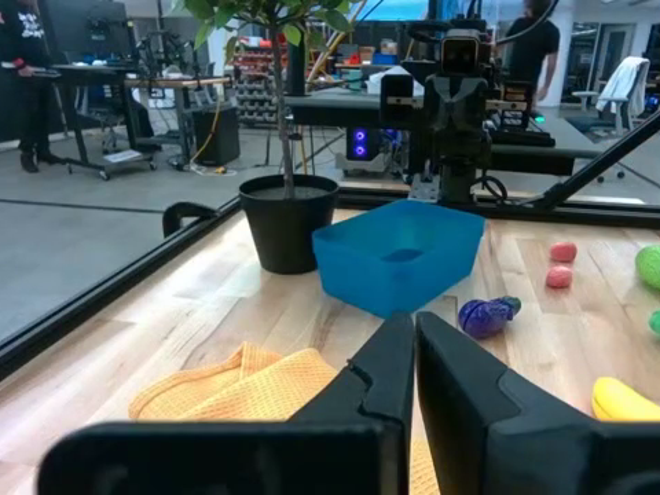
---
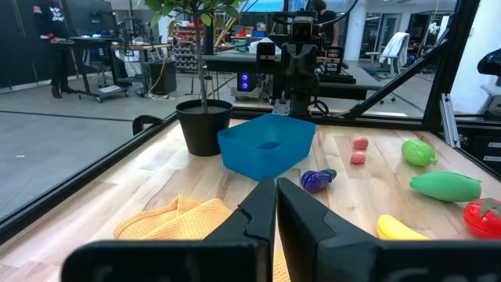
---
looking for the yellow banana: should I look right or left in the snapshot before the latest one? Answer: Right
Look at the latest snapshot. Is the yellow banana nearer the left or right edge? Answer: Right
